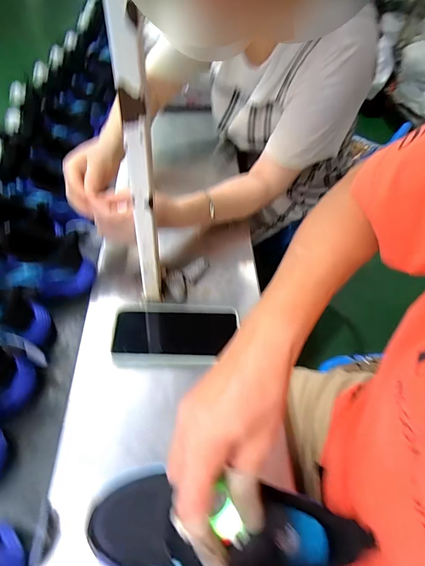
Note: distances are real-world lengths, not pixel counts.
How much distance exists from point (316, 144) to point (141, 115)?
1.162 feet

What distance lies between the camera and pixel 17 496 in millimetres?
340

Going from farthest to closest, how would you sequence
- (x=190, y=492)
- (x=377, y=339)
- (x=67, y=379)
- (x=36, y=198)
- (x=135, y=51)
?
1. (x=377, y=339)
2. (x=36, y=198)
3. (x=67, y=379)
4. (x=135, y=51)
5. (x=190, y=492)

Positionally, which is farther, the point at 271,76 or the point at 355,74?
the point at 271,76

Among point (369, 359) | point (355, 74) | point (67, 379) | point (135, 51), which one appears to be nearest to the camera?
point (135, 51)

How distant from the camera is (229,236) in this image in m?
0.560

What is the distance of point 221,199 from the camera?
1.825ft

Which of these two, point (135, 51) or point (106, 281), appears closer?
point (135, 51)

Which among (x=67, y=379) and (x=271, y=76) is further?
(x=271, y=76)

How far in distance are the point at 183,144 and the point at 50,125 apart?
27.2 cm

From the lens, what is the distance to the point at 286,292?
25.0cm

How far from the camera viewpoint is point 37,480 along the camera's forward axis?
351 millimetres

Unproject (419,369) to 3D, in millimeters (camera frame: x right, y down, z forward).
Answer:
(121, 51, 197)

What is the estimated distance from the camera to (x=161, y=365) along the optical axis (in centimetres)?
40.4

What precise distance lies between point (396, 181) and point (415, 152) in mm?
22

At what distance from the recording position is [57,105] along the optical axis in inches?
26.57

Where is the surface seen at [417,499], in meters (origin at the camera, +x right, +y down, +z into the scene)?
(0.108, 0.115, 0.179)

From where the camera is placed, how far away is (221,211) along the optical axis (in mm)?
558

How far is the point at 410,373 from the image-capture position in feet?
0.673

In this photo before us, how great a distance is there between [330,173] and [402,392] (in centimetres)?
68.3

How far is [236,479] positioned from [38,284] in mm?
352

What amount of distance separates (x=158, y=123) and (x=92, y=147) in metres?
0.306

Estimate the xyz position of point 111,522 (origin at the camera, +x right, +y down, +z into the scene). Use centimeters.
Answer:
(-8.3, 19.8, 27.8)
